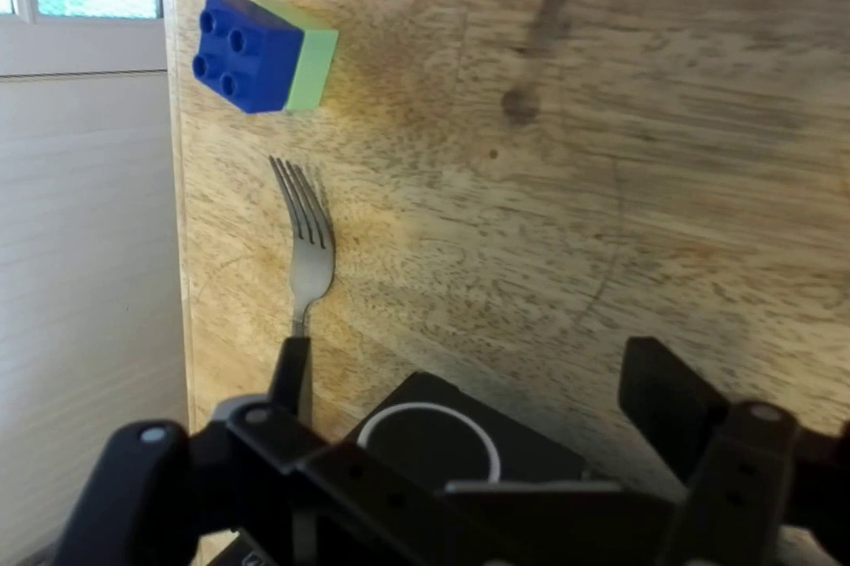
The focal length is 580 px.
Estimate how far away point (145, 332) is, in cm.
170.8
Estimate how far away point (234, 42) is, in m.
0.207
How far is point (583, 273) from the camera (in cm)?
19.9
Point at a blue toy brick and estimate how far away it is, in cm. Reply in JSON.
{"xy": [252, 42], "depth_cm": 20.2}
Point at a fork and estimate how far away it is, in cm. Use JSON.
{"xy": [312, 266], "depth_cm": 28.1}
